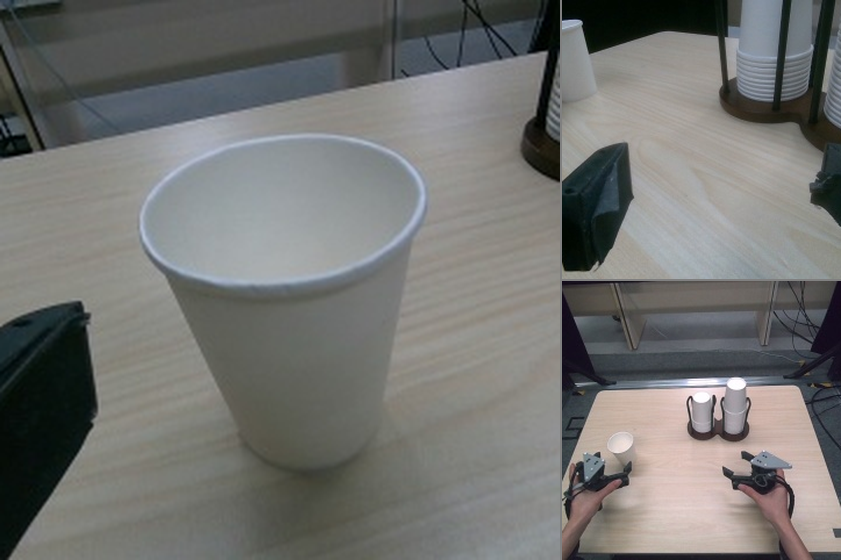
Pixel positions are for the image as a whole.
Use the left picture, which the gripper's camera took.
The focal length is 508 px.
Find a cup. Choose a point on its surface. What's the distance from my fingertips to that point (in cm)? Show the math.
Where the fingertips would meet: pixel (341, 314), depth ≈ 11.4 cm
Cup: pixel (290, 316), depth ≈ 11.1 cm
Ahead = object depth - fingertip depth = 11.1 - 11.4 = -0.3 cm
Right of the fingertips ≈ -1.1 cm
Down from the fingertips ≈ 0.0 cm
Total distance = sqrt(ahead^2 + right^2 + down^2) = sqrt((-0.3)^2 + (-1.1)^2 + 0.0^2) = 1.1 cm
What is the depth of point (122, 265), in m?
0.266
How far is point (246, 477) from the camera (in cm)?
16.6
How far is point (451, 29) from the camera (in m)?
1.720
